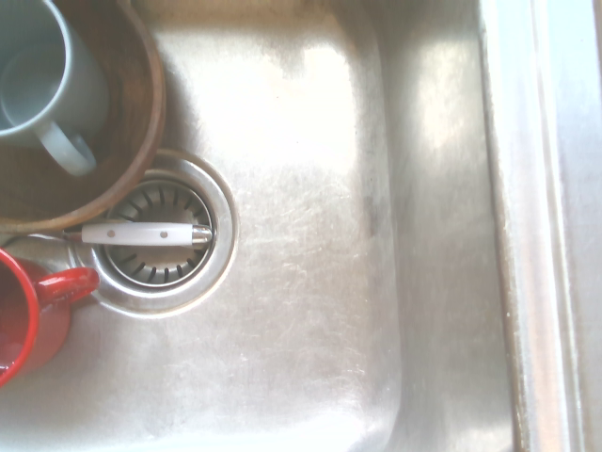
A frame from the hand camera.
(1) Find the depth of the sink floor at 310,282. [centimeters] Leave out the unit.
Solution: 41
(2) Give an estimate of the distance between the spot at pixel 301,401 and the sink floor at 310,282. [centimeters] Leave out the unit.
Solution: 8
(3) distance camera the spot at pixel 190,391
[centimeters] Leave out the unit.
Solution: 40
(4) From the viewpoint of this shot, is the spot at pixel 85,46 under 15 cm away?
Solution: No
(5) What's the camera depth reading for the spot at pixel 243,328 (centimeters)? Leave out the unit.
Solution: 40
